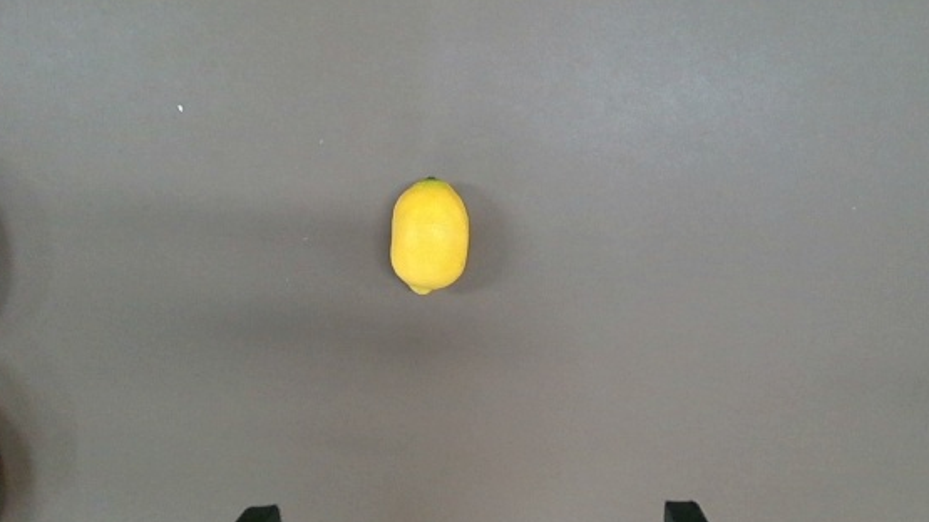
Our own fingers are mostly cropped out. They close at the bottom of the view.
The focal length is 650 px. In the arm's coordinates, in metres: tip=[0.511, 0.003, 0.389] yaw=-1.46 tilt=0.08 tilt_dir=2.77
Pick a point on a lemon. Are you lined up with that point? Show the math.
Lemon: at (429, 246)
Where the gripper would land: (516, 260)
Error right in the image ≈ -0.066 m
Error up in the image ≈ 0.020 m
Image right, in the arm's axes = (cos(yaw), sin(yaw)) = (cos(-1.46), sin(-1.46)) = (0.111, -0.994)
Image up, in the arm's axes = (-sin(yaw), cos(yaw)) = (0.994, 0.111)
Move = error right × image right + error up × image up = -0.066 × (0.111, -0.994) + 0.020 × (0.994, 0.111) = (0.013, 0.068) m
Target = tip + move = (0.511, 0.003) + (0.013, 0.068) = (0.524, 0.071) m
Length of the move = √(0.013² + 0.068²) = 0.069 m
Lined up (within 0.02 m)? 0.069 ≥ 0.02, so no
